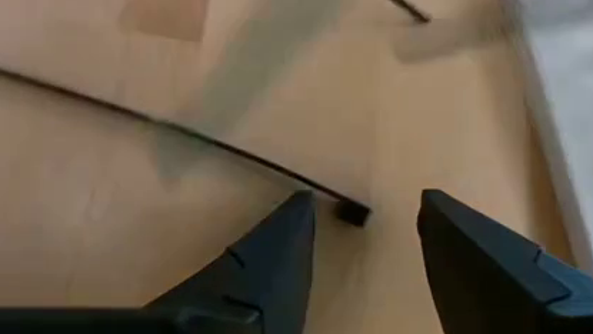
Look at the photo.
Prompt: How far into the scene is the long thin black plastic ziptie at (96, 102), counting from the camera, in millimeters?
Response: 113 mm

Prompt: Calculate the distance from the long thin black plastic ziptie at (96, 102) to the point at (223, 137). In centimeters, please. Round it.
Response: 3 cm

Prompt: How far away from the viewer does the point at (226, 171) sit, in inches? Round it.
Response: 5 in

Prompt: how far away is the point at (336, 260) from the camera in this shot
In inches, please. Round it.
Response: 4 in

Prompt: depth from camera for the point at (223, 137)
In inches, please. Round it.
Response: 5 in

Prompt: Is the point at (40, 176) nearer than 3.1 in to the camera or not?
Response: nope

